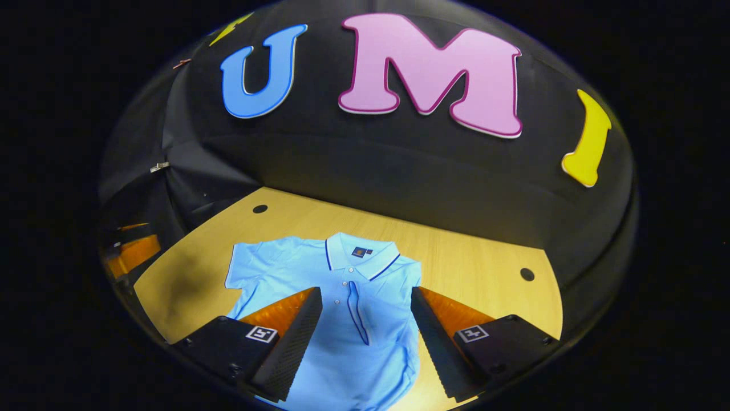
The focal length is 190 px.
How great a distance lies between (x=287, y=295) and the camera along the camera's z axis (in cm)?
29.1

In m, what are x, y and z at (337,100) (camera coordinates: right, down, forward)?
(-0.056, -0.249, 0.302)

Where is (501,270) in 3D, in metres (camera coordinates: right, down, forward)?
(0.350, 0.179, 0.356)

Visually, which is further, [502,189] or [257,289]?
[502,189]

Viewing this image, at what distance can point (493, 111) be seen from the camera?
0.223 m

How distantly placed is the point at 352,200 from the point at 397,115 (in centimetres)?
31.2

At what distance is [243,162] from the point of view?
534mm

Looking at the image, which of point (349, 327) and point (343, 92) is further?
point (343, 92)

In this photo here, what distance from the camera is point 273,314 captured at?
8.9cm

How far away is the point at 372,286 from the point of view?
0.333 metres

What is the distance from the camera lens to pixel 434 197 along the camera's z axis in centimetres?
42.5

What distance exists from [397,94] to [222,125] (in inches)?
20.91

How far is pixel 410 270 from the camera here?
14.57 inches

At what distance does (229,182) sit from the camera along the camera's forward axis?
1.969 feet

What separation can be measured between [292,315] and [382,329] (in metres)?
0.227

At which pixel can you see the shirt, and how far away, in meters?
(342, 320), 0.262 meters

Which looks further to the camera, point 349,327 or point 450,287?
point 450,287

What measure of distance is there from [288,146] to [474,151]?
459mm

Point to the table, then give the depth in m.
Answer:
(467, 256), 0.411 m
